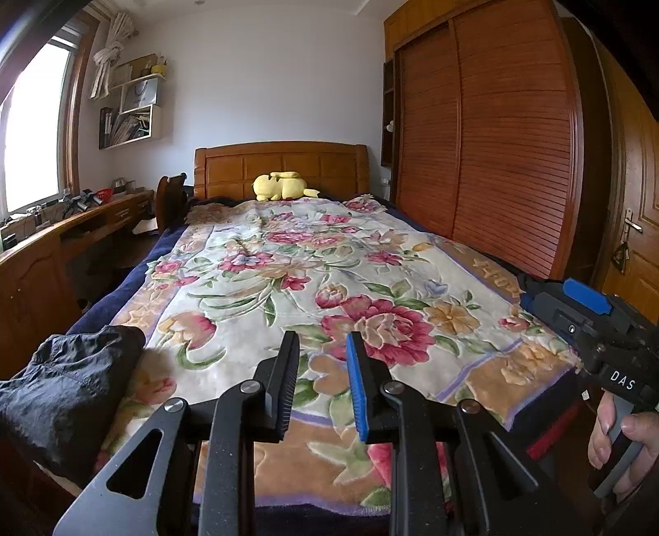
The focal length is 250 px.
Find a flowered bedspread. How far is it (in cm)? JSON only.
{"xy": [321, 269], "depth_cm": 83.6}
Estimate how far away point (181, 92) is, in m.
1.414
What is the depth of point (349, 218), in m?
1.407
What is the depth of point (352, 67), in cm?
162.4
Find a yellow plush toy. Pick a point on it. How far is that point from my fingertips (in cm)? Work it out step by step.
Where the fingertips would meet: at (322, 343), depth ≈ 13.1 cm
Yellow plush toy: at (284, 185), depth ≈ 166.3 cm
Forward = object depth − fingertip depth = 166.3 − 13.1 = 153.2 cm
Right of the fingertips ≈ -26.5 cm
Down from the fingertips ≈ -67.0 cm
Straight-line distance = √(forward² + right² + down²) = √(153.2² + (-26.5)² + (-67.0)²) = 169.3 cm
